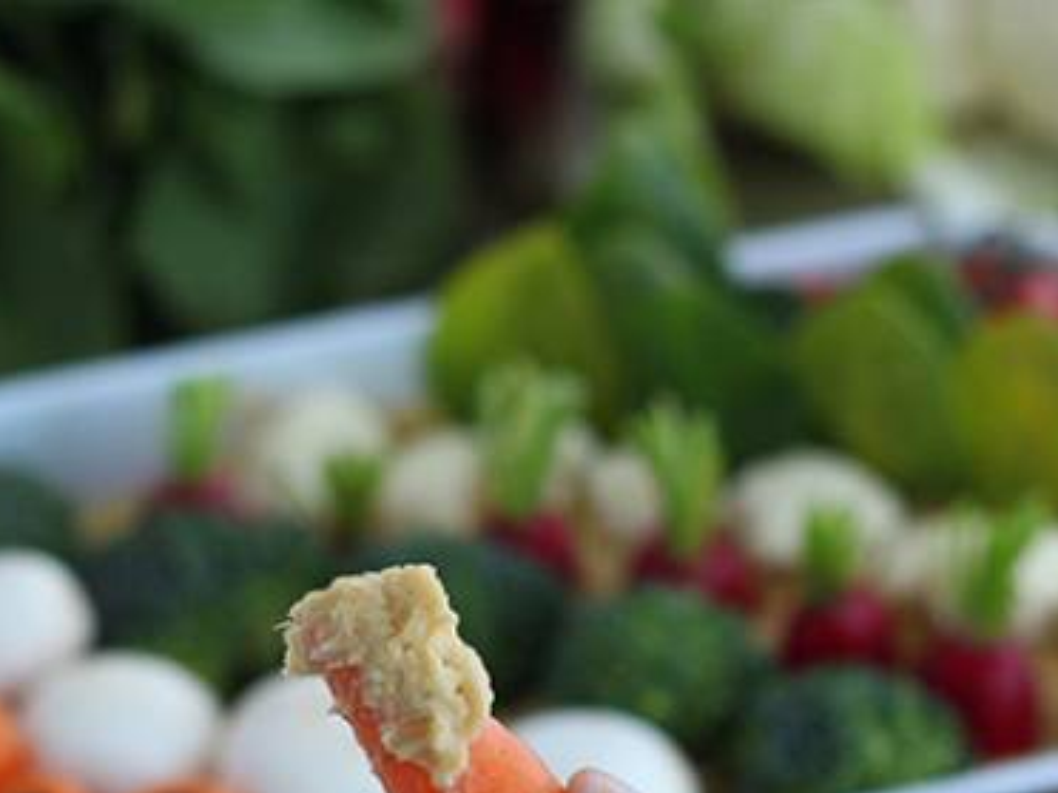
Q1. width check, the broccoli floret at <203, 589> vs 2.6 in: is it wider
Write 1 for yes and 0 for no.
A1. 0

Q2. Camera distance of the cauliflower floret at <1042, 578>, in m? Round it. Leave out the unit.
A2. 0.77

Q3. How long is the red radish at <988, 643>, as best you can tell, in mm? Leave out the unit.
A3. 45

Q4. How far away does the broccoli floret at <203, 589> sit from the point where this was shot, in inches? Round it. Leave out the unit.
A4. 30

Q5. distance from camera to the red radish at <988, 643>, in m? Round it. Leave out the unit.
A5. 0.76

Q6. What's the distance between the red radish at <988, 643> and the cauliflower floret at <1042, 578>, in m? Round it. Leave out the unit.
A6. 0.02

